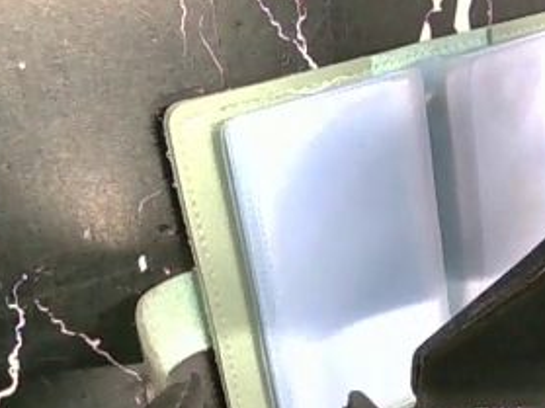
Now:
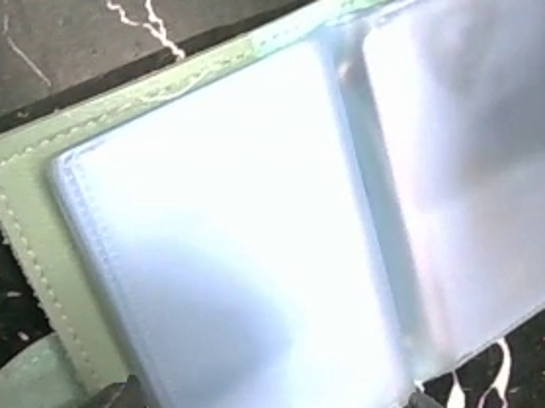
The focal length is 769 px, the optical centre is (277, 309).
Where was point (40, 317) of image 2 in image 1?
[185, 253]
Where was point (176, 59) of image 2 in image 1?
[312, 69]
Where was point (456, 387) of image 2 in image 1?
hidden
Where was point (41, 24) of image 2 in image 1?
[224, 26]
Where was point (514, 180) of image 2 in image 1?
out of view
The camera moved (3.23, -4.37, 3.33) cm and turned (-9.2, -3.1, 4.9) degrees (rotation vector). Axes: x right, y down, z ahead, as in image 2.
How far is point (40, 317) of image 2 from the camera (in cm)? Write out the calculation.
Match in image 1: (185, 253)
Lens distortion: small
Corrected for the turn = (185, 253) rotated by (9.2, 3.1, -4.9) degrees = (215, 134)
Shift in y = 134 - 317 = -183 px
Pixels from centre = 134 - 309 = -175 px
Depth = (focal length · move down - pixels from centre · move ahead) / shift = (769 · (-4.37) - (-175) · 3.33) / (-183) = (-3360.53 - (-582.75)) / (-183) = -2777.78 / (-183) = 15.2 cm
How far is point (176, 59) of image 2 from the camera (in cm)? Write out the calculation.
Match in image 1: (312, 69)
Lens distortion: small
Corrected for the turn = (312, 69) rotated by (9.2, 3.1, -4.9) degrees = (330, -80)
Shift in x = 330 - 176 = 154 px
Pixels from centre = 330 - 277 = 53 px
Depth = (focal length · move right - pixels from centre · move ahead) / shift = (769 · 3.23 - 53 · 3.33) / 154 = (2483.87 - 176.49) / 154 = 2307.38 / 154 = 15.0 cm
